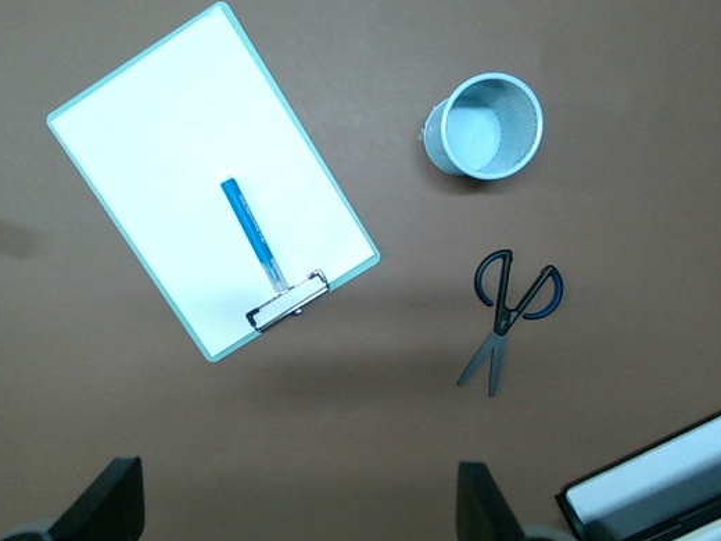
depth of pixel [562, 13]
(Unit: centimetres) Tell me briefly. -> From the lens, pixel [562, 13] is about 55.7 centimetres away.
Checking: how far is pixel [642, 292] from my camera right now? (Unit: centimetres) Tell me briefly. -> Seen from the camera, pixel [642, 292] lies at a depth of 59.9 centimetres.
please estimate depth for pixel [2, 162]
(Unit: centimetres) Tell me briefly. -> From the viewpoint of this photo, pixel [2, 162] is 54.5 centimetres away.
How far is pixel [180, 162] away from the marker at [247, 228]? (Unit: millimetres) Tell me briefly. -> The estimated distance from the marker at [247, 228] to pixel [180, 162] is 98 millimetres.
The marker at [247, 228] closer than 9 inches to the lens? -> no
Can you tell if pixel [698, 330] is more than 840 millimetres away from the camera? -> no
